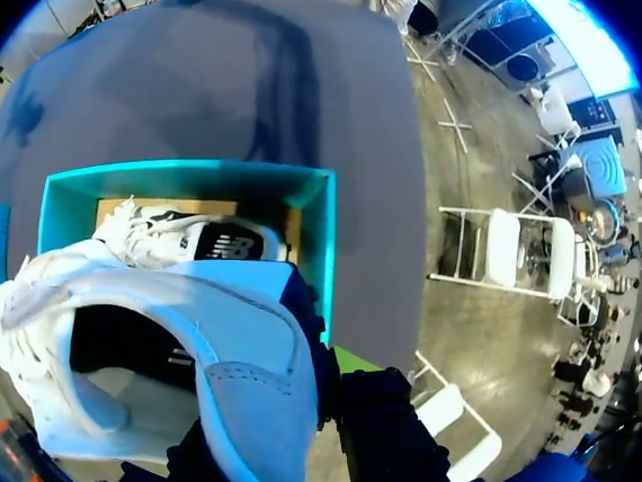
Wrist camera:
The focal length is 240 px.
Q: Which lies at the greater depth: the surface at (497, 296) or the surface at (429, 337)?
A: the surface at (497, 296)
Q: I want to know how far the surface at (159, 190) is from the surface at (438, 363). Answer in centimetres.
A: 180 cm
Q: Compare the depth of the surface at (438, 363) and the surface at (262, 98). Which is farther?
A: the surface at (438, 363)
Q: The surface at (257, 230) — depth, in centimetres?
A: 24 cm
Q: What's the z-distance of the surface at (159, 190) from the camera, in centimetres?
A: 26 cm
